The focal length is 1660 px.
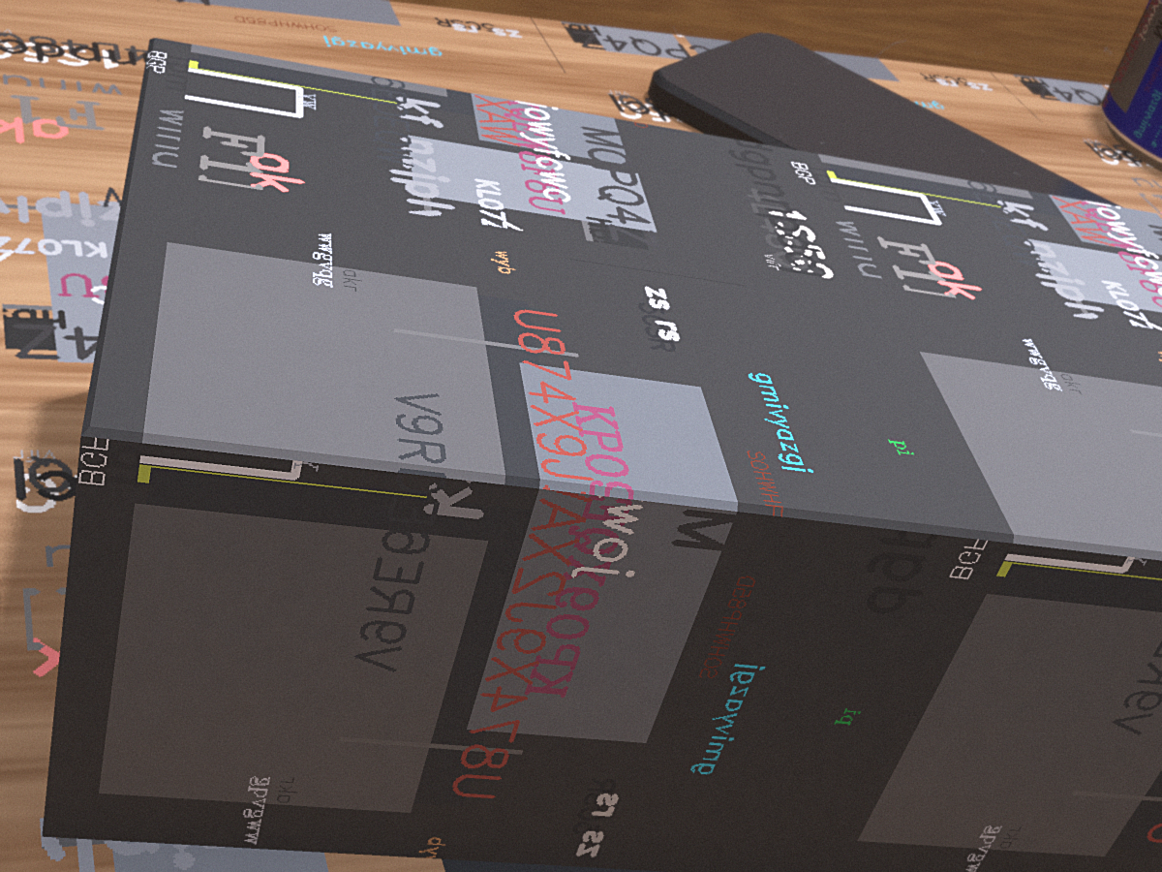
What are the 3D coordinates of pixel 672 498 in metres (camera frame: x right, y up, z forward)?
(0.011, -0.007, 0.195)

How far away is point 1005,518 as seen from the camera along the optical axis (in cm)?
20.8

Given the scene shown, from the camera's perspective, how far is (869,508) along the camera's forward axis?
203 mm

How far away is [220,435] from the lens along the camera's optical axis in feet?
0.60

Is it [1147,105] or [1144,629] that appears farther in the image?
[1147,105]

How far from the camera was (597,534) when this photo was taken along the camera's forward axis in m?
0.20

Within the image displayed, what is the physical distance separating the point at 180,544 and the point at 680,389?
0.216ft

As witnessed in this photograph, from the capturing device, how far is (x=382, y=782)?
217 millimetres

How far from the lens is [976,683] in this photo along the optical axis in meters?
0.22

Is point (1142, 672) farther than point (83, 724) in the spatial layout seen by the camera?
Yes

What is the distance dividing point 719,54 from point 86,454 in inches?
12.85

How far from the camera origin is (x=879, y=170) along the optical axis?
11.24 inches

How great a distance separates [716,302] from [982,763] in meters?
0.07

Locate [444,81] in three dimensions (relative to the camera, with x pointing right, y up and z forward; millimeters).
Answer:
(-35, 92, 431)

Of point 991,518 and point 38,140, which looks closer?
point 991,518

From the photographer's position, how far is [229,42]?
1.371 feet

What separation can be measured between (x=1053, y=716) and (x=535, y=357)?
0.09 metres
